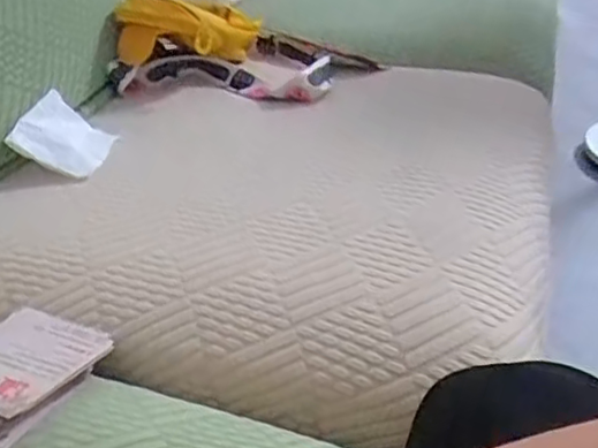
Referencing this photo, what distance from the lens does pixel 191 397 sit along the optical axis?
1.668 feet

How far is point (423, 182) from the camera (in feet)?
2.130

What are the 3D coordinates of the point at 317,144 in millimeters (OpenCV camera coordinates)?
(19, -82, 739)

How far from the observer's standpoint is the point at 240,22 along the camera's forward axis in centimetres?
88.8

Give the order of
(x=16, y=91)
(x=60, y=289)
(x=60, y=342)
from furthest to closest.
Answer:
(x=16, y=91)
(x=60, y=289)
(x=60, y=342)

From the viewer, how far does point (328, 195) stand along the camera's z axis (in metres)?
0.636

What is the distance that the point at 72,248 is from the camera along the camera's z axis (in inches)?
23.31

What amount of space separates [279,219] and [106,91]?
0.354 meters

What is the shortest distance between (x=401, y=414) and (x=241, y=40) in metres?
0.573

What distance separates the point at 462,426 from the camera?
1.325 feet

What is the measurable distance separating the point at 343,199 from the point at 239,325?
16.9cm

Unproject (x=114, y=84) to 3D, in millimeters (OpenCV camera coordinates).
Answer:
(-219, -166, 852)

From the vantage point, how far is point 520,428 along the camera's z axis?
39.5 cm

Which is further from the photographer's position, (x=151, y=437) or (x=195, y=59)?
(x=195, y=59)

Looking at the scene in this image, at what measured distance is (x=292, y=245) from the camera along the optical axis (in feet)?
1.883

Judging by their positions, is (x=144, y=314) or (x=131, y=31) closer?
(x=144, y=314)

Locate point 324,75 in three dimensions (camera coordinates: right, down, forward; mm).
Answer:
(30, -174, 836)

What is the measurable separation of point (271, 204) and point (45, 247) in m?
0.192

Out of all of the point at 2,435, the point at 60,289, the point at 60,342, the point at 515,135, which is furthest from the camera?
the point at 515,135

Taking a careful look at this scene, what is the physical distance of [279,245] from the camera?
57.3 cm

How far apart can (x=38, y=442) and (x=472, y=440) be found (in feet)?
0.845

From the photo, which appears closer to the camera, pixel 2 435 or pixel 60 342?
pixel 2 435

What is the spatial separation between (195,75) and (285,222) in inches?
14.24
